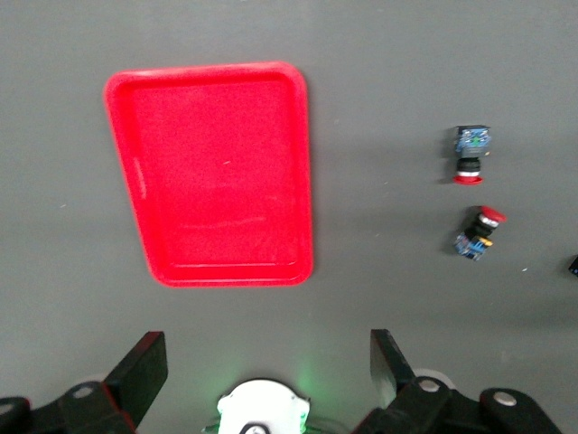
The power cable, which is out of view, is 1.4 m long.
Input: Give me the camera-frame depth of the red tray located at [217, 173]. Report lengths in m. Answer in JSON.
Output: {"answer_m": 0.521}
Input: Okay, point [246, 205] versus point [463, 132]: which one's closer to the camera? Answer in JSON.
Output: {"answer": "point [463, 132]"}
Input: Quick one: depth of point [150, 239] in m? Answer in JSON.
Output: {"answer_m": 0.557}
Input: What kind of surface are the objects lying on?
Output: They are lying on a plain, flat grey surface.
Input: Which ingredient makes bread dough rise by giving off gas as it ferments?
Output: Yeast
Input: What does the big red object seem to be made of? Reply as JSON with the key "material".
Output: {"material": "plastic"}
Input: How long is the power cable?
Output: The power cable is 1.4 m long.
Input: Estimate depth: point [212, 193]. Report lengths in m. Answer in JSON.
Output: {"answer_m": 0.536}
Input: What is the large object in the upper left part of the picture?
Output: It is a shallow red tray with rounded corners.
